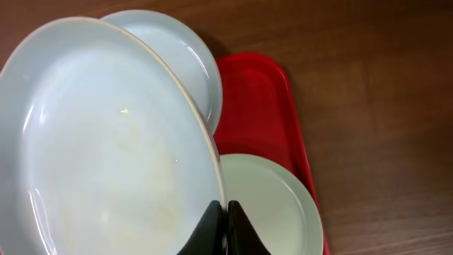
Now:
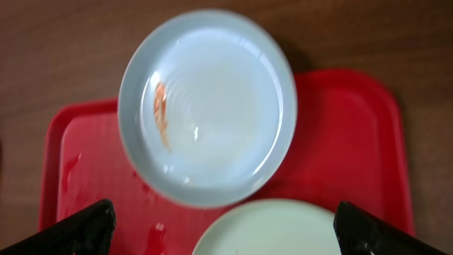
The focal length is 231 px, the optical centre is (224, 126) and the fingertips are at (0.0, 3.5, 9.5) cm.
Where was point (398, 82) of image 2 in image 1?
[285, 60]
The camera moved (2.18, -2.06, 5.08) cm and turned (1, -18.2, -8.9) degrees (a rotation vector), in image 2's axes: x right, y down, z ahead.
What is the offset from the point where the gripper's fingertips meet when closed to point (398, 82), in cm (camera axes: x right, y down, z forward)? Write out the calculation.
In image 1: (285, 60)
Lens distortion: small, but there's too little parallax to triangulate reliably
Depth ~ 19.7 cm
Right of the camera ~ 15.1 cm
Down from the camera ~ -3.8 cm
Offset = (right, down, depth) - fingertips = (15.1, -3.8, 19.7) - (0.0, 3.5, 9.5) = (15.1, -7.3, 10.2) cm
Between the fingers? no
